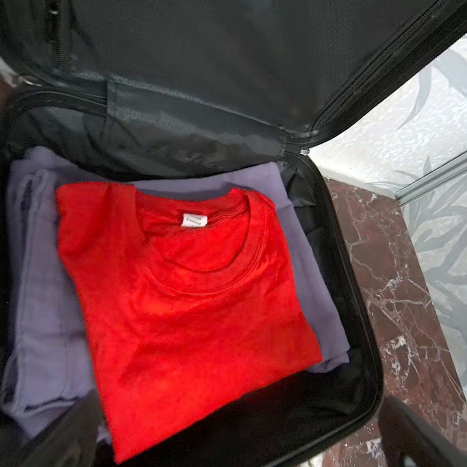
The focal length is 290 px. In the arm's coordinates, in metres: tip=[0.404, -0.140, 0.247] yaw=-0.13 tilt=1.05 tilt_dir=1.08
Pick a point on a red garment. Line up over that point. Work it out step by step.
Red garment: at (198, 329)
Spot straight below the gripper: (126, 413)
Gap right in the picture ~ 0.055 m
Gap up in the picture ~ 0.064 m
Picture right, in the arm's axes = (cos(yaw), sin(yaw)) = (cos(-0.13), sin(-0.13)) = (0.992, -0.130)
Picture up, in the arm's axes = (-sin(yaw), cos(yaw)) = (0.130, 0.992)
Move = gap right * picture right + gap up * picture up = 0.055 * (0.992, -0.130) + 0.064 * (0.130, 0.992) = (0.063, 0.056) m
New position = tip + move = (0.404, -0.140) + (0.063, 0.056) = (0.467, -0.084) m
Distance to move = sqrt(0.063**2 + 0.056**2) = 0.084 m
Lined up before the move (within 0.02 m)? 0.084 >= 0.02, so no
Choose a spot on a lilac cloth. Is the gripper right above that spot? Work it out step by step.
Lilac cloth: at (47, 313)
Spot straight below the gripper: (126, 413)
Gap right in the picture ~ -0.065 m
Gap up in the picture ~ 0.060 m
Picture right, in the arm's axes = (cos(yaw), sin(yaw)) = (cos(-0.13), sin(-0.13)) = (0.992, -0.130)
Picture up, in the arm's axes = (-sin(yaw), cos(yaw)) = (0.130, 0.992)
Move = gap right * picture right + gap up * picture up = -0.065 * (0.992, -0.130) + 0.060 * (0.130, 0.992) = (-0.057, 0.068) m
New position = tip + move = (0.404, -0.140) + (-0.057, 0.068) = (0.347, -0.072) m
Distance to move = sqrt((-0.057)**2 + 0.068**2) = 0.089 m
Lined up (within 0.02 m)? 0.089 >= 0.02, so no
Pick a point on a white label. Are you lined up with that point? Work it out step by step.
White label: at (192, 220)
Spot straight below the gripper: (126, 413)
Gap right in the picture ~ 0.040 m
Gap up in the picture ~ 0.169 m
Picture right, in the arm's axes = (cos(yaw), sin(yaw)) = (cos(-0.13), sin(-0.13)) = (0.992, -0.130)
Picture up, in the arm's axes = (-sin(yaw), cos(yaw)) = (0.130, 0.992)
Move = gap right * picture right + gap up * picture up = 0.040 * (0.992, -0.130) + 0.169 * (0.130, 0.992) = (0.062, 0.162) m
New position = tip + move = (0.404, -0.140) + (0.062, 0.162) = (0.466, 0.022) m
Distance to move = sqrt(0.062**2 + 0.162**2) = 0.173 m
Lined up (within 0.02 m)? 0.173 >= 0.02, so no
